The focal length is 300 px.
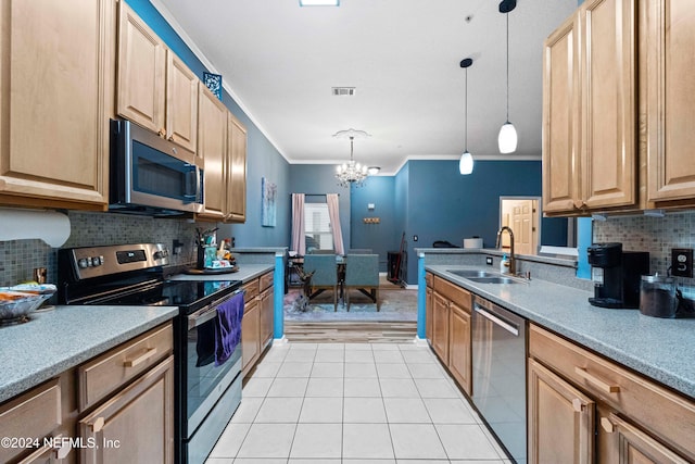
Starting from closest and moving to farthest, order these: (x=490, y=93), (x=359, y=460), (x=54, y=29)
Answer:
(x=54, y=29) < (x=359, y=460) < (x=490, y=93)

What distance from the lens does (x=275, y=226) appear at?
18.5ft

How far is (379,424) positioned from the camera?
6.24 feet

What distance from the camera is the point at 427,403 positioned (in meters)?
2.15

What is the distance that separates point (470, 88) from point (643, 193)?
109 inches

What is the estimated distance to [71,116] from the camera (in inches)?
44.2

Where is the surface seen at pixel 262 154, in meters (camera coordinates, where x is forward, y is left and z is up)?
(4.75, 1.37, 1.24)

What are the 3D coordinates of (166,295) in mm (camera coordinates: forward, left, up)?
(1598, 976, -340)

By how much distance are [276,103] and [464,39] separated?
2.33 metres

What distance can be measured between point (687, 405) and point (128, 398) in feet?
5.32

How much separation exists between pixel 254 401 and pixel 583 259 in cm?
237

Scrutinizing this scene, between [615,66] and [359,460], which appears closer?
[615,66]

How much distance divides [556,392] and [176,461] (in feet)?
5.43

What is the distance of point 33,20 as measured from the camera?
987mm

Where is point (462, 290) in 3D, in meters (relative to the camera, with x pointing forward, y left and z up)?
(2.18, -0.84, -0.43)

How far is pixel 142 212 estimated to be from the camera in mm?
1827

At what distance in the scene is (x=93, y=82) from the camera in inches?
48.2

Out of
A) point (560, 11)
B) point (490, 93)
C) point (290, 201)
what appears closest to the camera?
point (560, 11)

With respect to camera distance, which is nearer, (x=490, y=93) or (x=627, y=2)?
(x=627, y=2)

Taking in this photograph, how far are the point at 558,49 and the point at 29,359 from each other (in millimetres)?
2450

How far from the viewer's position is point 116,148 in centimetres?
134

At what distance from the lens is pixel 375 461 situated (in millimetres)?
1592

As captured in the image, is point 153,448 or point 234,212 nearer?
point 153,448
